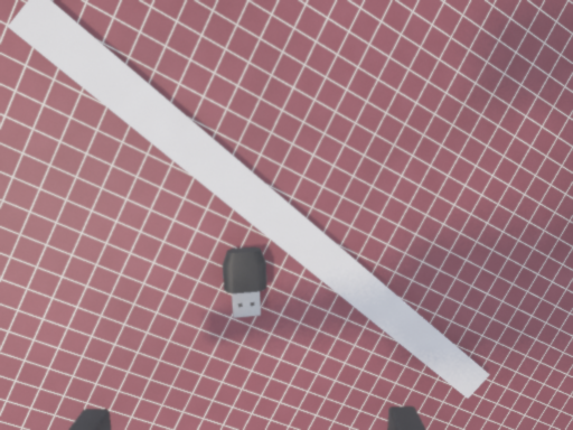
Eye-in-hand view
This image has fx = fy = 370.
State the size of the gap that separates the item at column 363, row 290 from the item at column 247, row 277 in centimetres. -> 0.6
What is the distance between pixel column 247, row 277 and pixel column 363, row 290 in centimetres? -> 5.5
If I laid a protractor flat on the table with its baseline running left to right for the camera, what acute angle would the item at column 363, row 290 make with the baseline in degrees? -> 41
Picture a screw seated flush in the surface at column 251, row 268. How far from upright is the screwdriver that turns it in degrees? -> 4
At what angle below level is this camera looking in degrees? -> 76
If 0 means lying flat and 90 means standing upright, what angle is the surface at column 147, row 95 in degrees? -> 0
